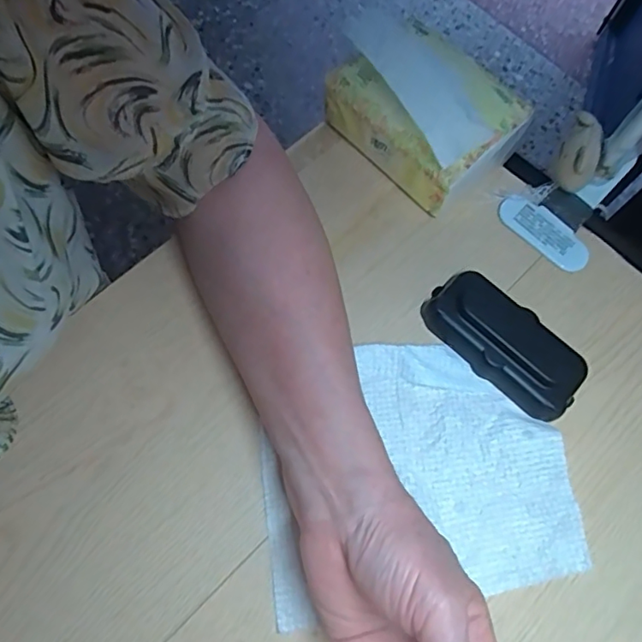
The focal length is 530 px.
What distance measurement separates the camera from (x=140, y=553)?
0.31 meters

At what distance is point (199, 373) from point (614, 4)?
1.73 m

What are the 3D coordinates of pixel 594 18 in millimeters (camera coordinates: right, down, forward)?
(758, -839, 1482)

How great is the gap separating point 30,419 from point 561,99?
4.996ft

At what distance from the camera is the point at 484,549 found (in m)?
0.32

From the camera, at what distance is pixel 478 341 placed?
344 millimetres

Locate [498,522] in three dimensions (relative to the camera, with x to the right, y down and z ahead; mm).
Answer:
(108, 123, 326)

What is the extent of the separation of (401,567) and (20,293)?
222 mm

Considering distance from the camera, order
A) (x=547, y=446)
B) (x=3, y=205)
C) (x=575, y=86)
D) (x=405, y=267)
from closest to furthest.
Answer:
(x=3, y=205) → (x=547, y=446) → (x=405, y=267) → (x=575, y=86)

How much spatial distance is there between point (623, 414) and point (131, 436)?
0.32 m

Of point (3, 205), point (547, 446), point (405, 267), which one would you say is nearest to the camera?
point (3, 205)

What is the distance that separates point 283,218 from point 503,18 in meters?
1.50

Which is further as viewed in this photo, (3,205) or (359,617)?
(359,617)

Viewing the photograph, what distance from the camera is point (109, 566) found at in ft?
1.01

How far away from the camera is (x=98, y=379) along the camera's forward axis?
351 millimetres

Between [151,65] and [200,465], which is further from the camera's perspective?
[200,465]

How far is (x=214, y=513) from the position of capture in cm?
32.0

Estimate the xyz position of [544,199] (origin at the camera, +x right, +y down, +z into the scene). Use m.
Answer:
(0.167, -0.091, 0.400)

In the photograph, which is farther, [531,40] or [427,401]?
[531,40]

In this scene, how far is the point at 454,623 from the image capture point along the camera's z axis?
8.95 inches

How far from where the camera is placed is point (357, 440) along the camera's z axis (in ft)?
0.92

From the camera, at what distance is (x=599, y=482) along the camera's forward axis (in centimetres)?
34.3

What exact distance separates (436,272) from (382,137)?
102mm
